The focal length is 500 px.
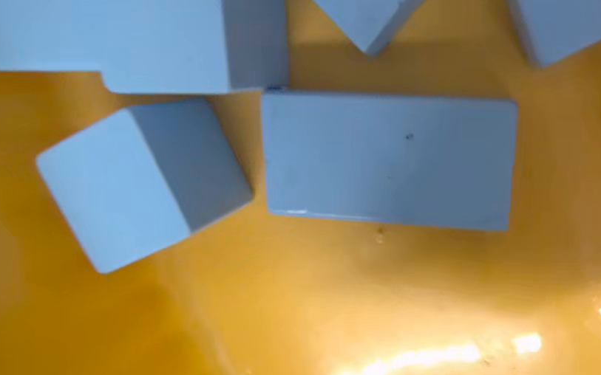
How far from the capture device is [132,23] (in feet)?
0.38

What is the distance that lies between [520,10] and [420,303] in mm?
77

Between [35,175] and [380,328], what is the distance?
96 millimetres

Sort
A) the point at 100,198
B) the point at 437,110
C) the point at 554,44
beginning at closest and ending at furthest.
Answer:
the point at 554,44 < the point at 437,110 < the point at 100,198

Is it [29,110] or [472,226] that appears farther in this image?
[29,110]

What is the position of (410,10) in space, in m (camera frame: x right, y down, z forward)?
(0.027, -0.039, 0.119)

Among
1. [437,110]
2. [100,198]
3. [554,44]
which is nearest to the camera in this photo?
[554,44]

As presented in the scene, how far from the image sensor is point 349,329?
14.6 cm

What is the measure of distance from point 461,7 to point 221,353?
4.66 inches

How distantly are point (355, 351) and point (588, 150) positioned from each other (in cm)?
8.5

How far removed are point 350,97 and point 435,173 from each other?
25mm

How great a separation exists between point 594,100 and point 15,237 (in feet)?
0.46

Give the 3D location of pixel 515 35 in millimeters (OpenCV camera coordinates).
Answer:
(52, -34, 115)

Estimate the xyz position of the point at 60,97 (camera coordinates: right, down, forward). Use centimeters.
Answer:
(-6.0, -2.1, 15.4)

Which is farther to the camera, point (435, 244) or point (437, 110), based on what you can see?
point (435, 244)

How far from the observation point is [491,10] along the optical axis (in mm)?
116

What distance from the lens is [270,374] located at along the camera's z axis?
159mm

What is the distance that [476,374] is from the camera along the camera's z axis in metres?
0.13

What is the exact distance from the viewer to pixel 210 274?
159 millimetres

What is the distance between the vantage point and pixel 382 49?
12.7cm

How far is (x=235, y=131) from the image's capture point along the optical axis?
0.480 ft

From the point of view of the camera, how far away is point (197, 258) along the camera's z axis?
15.9 cm

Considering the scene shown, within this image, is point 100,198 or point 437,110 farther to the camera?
point 100,198
